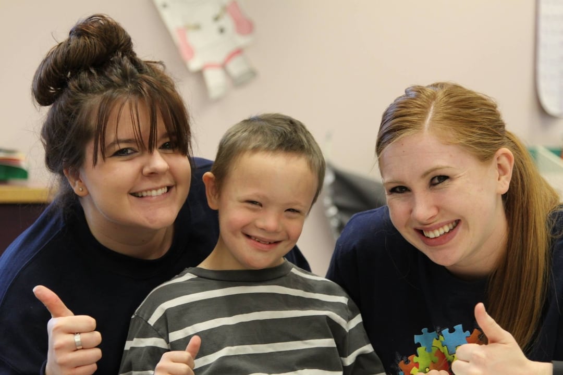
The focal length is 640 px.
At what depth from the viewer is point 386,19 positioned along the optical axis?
3047mm

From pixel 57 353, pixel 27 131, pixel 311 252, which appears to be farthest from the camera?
pixel 311 252

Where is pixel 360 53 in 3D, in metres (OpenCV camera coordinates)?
(0.37, -0.63, 3.02)

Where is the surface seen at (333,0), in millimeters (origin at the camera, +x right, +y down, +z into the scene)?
(238, -858, 2949)

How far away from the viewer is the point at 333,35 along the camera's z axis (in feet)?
9.73

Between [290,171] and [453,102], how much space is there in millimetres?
377

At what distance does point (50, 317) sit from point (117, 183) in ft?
1.08

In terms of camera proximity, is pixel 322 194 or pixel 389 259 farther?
pixel 322 194

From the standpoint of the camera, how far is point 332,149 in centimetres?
300

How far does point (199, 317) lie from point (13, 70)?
161 centimetres

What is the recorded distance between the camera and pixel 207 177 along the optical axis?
4.83 feet

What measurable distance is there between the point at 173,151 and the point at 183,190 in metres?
0.09

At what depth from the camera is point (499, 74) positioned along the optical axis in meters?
3.28

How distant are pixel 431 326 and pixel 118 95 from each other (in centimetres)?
87

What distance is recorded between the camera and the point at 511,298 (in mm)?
1354

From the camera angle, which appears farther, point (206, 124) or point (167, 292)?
point (206, 124)

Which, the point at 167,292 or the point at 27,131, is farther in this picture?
the point at 27,131

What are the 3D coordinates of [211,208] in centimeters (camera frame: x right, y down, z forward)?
(-17, 5, 153)

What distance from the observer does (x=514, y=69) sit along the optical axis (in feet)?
10.8

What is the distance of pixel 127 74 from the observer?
1.44 meters

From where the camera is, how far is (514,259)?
1.38m

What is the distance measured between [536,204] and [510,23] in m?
2.15

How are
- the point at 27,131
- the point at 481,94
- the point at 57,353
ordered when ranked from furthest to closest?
the point at 27,131
the point at 481,94
the point at 57,353
